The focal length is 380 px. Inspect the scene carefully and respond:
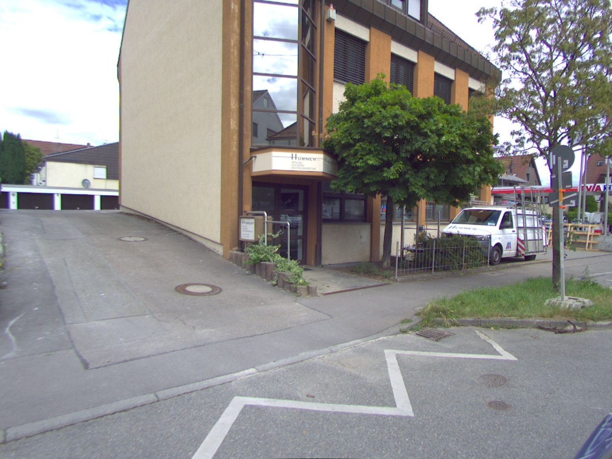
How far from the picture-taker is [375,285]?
7.98 metres

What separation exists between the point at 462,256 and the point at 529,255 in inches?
220

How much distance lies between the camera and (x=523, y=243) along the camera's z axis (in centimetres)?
1310

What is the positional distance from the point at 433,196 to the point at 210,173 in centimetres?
548

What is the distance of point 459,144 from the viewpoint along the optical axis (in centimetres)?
785

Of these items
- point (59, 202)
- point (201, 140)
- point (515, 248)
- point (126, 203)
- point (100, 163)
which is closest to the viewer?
point (201, 140)

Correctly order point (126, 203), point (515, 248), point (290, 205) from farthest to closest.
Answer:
point (126, 203)
point (515, 248)
point (290, 205)

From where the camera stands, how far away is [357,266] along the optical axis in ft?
31.9

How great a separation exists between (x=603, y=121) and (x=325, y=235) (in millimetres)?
6718

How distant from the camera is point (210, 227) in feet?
32.3

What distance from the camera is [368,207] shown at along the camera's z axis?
12093 mm

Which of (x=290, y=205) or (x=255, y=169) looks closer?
(x=255, y=169)

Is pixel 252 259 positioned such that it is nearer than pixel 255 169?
Yes

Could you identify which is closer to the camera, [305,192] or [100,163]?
[305,192]

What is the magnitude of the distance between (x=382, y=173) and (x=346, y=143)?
1048 millimetres

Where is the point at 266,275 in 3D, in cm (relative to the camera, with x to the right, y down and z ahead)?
(-81, 92, 780)

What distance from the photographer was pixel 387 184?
8.90 metres

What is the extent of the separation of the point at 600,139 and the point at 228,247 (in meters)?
7.91

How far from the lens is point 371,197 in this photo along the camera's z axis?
39.5ft

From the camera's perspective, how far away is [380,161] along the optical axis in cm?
775

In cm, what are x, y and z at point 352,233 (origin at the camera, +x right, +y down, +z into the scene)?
(142, 12, 1153)

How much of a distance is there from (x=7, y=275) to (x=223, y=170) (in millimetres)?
4559

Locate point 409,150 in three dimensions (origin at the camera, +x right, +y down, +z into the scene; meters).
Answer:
(2.19, -1.61, 7.92)
